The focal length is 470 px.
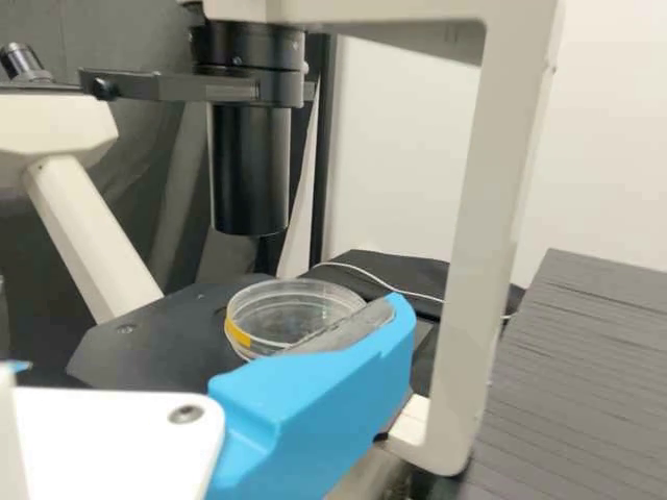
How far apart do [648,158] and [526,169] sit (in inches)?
25.89

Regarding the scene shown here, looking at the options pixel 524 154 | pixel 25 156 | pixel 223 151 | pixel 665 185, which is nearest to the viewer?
pixel 524 154

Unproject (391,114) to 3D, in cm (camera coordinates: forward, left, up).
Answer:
(87.3, -10.8, 25.1)

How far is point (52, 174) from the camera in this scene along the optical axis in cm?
35.9

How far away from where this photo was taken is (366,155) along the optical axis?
3.010 feet

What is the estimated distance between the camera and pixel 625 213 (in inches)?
28.59

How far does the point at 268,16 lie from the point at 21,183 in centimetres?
27.4

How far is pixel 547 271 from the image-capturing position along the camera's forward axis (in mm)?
560

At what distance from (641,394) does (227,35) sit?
349mm

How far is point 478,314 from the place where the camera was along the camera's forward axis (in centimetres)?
20.0

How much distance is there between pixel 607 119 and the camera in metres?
0.709

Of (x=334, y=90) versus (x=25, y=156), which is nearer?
(x=25, y=156)

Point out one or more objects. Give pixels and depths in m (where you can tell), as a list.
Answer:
- black condenser [247, 168]: 0.238 m
- clear dish [295, 299]

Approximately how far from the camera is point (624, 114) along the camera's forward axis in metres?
0.697

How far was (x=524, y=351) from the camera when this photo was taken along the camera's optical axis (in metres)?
0.376

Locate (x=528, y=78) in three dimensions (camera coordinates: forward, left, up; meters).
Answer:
(0.164, -0.068, 0.059)

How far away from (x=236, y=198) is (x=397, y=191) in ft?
2.248

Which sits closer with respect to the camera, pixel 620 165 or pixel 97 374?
pixel 97 374
